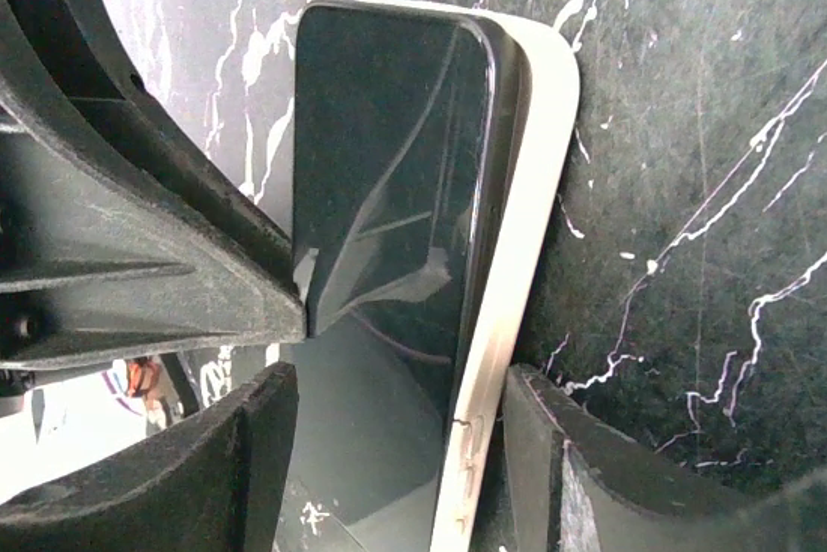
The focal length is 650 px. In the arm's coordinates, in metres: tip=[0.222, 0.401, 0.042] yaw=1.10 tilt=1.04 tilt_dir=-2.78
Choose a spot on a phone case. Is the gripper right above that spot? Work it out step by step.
Phone case: pixel (542, 203)
Spot straight below the gripper: (411, 372)
Offset right in the picture: about 0.027 m
Offset up in the picture: about 0.041 m
Picture right, in the arm's axes = (cos(yaw), sin(yaw)) = (cos(1.10), sin(1.10)) = (0.454, 0.891)
Picture up, in the arm's axes = (-sin(yaw), cos(yaw)) = (-0.891, 0.454)
Move = offset right * picture right + offset up * picture up = 0.027 * (0.454, 0.891) + 0.041 * (-0.891, 0.454) = (-0.024, 0.043) m
Target = tip + move = (0.222, 0.401) + (-0.024, 0.043) = (0.198, 0.444) m
Distance to move = sqrt((-0.024)^2 + 0.043^2) = 0.049 m
Lined up (within 0.02 m)? 0.049 >= 0.02, so no
